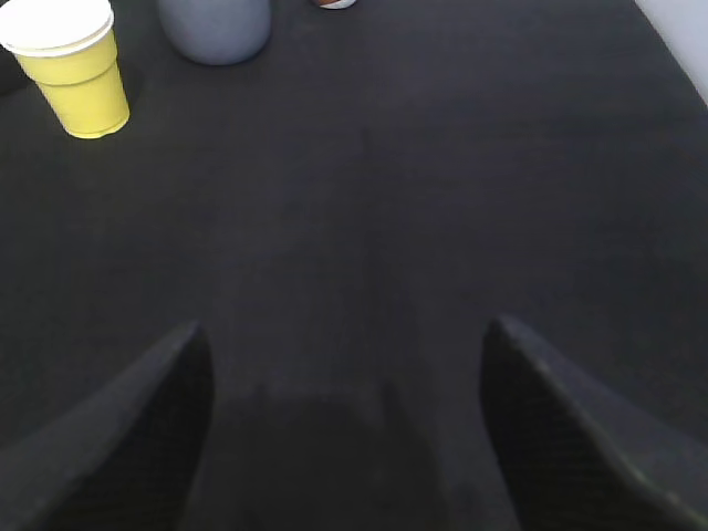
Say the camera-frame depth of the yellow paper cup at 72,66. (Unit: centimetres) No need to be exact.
I'd say 34 cm.
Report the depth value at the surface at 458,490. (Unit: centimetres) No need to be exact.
Depth: 24 cm.
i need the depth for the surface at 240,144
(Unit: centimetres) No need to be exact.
38 cm from the camera.
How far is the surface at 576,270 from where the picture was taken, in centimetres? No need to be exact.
It's roughly 31 cm from the lens.
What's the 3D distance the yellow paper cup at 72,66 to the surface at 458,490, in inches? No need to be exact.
roughly 13 in
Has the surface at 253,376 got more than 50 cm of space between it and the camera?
no
